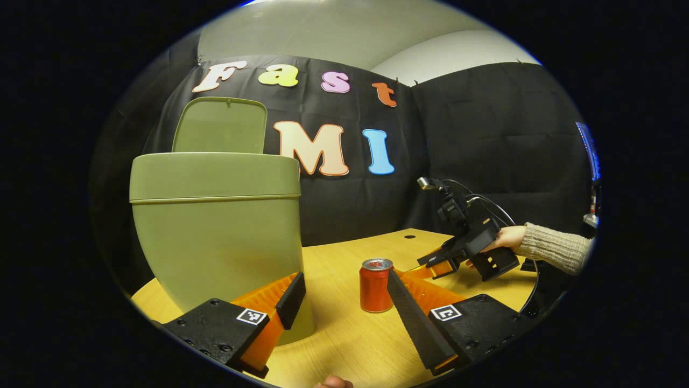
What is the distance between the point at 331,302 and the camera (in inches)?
10.82

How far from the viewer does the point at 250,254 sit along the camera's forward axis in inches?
5.19

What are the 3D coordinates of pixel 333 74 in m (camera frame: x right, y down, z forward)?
(-0.056, -0.844, 0.782)

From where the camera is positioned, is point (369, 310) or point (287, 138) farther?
point (287, 138)

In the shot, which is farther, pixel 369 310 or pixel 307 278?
pixel 307 278

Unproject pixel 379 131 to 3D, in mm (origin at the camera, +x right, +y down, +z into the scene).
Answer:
(208, -426, 888)

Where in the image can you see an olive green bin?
(215,232)

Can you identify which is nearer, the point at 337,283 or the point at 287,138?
the point at 337,283

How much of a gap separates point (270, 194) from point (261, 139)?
21.1 cm

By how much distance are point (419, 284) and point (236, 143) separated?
1.142 ft

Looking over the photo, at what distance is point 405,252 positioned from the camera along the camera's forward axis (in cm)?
56.3

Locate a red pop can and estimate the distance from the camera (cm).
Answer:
(375,284), 21.6 cm

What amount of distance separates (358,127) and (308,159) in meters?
0.342

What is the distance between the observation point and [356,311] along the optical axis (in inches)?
9.48

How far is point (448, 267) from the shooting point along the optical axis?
8.62 inches

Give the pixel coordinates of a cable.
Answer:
[494, 207]

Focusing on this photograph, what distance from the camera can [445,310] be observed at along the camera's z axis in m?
0.058

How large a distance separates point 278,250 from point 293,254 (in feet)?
0.056

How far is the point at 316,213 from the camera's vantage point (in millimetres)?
740

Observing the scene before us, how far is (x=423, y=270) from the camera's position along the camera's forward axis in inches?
9.86
